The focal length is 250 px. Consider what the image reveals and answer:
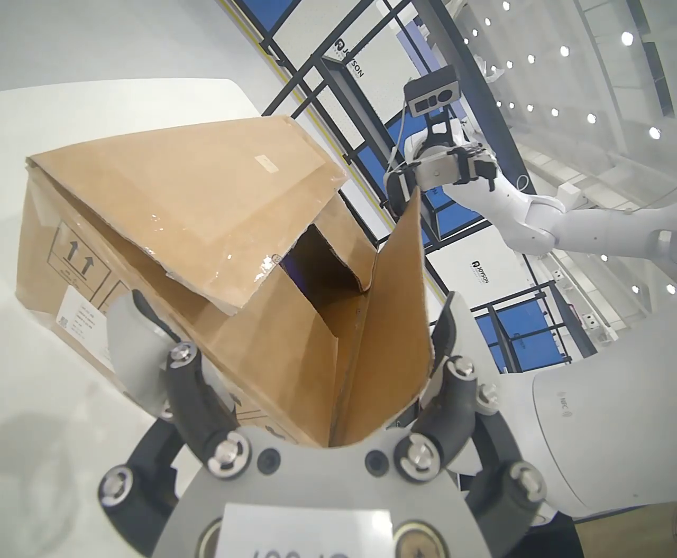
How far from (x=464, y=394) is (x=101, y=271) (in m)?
0.17

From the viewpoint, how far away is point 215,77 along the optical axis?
170.2 centimetres

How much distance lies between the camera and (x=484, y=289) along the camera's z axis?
3308 millimetres

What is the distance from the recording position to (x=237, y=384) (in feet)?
0.48

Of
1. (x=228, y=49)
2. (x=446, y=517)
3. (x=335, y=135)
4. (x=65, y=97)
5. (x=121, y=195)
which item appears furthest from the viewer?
(x=335, y=135)

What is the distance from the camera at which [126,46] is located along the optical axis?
1187 millimetres

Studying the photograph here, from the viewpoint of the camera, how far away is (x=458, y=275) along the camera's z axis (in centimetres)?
333.0

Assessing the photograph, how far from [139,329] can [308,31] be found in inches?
123.94

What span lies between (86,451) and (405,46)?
10.278ft

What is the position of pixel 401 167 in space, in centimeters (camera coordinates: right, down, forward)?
(11.3, -16.8, 36.2)

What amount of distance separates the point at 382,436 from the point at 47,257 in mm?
199

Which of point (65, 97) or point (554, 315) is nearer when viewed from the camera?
point (65, 97)

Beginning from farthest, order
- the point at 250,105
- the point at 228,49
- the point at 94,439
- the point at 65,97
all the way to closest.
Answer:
the point at 228,49 → the point at 250,105 → the point at 65,97 → the point at 94,439

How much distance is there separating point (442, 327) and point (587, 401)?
0.41 metres

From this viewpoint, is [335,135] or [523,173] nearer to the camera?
[523,173]

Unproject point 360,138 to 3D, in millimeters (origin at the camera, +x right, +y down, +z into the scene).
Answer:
(418, -1646, 2819)

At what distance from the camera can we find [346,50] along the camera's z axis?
88.38 inches

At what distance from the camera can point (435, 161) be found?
1.135ft

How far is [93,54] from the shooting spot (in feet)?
3.34

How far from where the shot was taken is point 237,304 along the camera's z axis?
12.7 centimetres

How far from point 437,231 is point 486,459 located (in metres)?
1.12

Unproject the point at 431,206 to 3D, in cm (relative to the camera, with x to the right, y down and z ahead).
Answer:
(53.4, -38.5, 124.2)
